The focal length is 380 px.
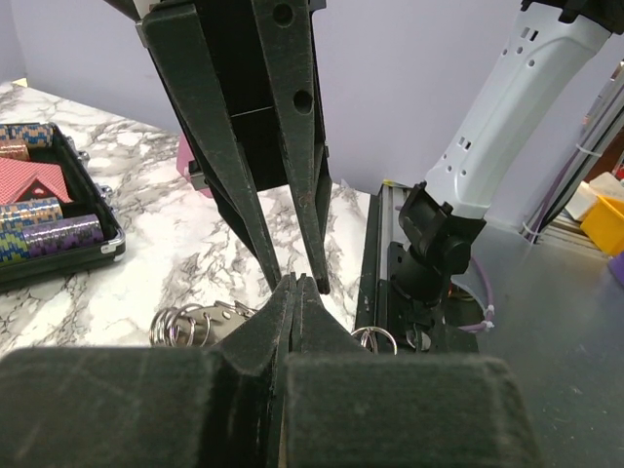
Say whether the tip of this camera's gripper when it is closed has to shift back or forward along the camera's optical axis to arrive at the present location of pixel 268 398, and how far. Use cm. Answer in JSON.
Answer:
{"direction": "back", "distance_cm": 9.7}

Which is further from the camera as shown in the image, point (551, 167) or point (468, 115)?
point (551, 167)

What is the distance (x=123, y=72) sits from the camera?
0.71 meters

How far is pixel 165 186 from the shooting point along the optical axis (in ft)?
1.85

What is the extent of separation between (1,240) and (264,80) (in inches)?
13.33

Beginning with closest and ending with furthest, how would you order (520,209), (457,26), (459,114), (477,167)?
1. (477,167)
2. (457,26)
3. (459,114)
4. (520,209)

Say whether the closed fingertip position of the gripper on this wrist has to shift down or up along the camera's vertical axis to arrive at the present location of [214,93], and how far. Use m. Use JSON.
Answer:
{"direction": "up", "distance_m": 0.076}

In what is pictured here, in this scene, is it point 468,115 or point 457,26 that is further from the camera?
point 457,26

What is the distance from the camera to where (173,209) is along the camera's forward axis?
0.53 m

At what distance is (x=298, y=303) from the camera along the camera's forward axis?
11.3 centimetres

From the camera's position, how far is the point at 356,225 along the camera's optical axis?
61.6cm

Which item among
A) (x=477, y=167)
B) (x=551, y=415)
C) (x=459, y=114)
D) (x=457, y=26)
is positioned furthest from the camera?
(x=459, y=114)

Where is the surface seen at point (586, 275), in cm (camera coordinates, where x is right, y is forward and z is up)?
(48.1, 66.9, -6.5)

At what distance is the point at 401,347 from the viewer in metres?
0.43

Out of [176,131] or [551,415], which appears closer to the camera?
[551,415]

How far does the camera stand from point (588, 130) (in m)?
0.62

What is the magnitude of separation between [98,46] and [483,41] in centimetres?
66.7

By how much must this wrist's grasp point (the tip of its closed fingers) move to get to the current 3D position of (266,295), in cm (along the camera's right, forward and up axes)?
(-4.9, 29.5, -4.8)

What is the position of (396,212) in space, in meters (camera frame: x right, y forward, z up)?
(0.145, 0.680, 0.047)

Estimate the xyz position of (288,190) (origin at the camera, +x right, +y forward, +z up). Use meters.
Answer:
(-0.045, 0.648, 0.081)

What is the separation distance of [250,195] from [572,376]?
493mm

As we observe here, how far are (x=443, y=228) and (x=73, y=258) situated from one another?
0.38 m

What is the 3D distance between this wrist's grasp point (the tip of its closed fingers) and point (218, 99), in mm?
80

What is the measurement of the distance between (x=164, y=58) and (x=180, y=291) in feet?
1.03

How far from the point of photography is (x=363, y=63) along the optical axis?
25.01 inches

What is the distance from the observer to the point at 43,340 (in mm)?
333
